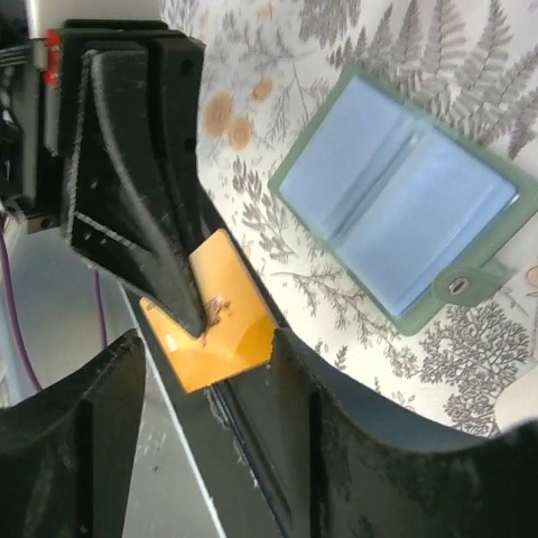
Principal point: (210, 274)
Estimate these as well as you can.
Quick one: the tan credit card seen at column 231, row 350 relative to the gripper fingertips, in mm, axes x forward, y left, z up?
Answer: (52, -9, -13)
